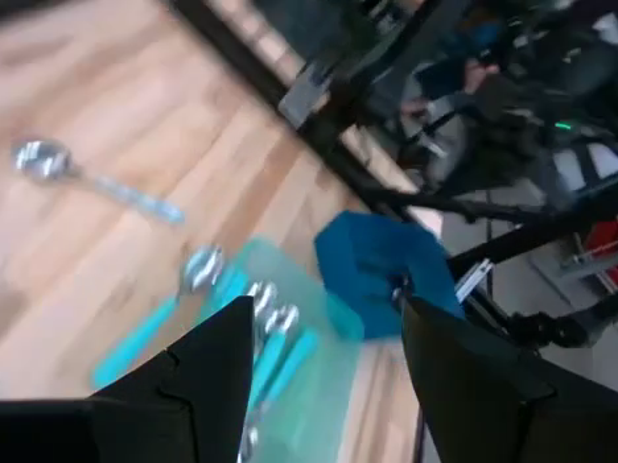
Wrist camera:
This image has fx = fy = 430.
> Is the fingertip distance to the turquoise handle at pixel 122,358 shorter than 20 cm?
No
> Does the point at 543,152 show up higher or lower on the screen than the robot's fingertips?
Higher
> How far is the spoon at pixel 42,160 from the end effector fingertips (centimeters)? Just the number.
41.0
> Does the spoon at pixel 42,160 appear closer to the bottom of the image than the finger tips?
No
